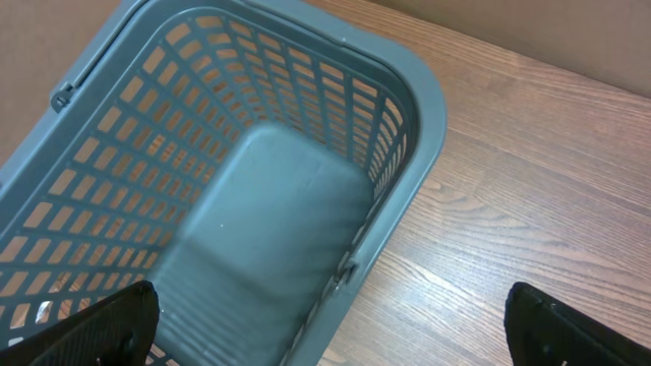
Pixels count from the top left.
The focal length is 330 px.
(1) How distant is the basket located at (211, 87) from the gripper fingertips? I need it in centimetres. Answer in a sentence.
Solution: The Euclidean distance from the gripper fingertips to the basket located at (211, 87) is 35.6 centimetres.
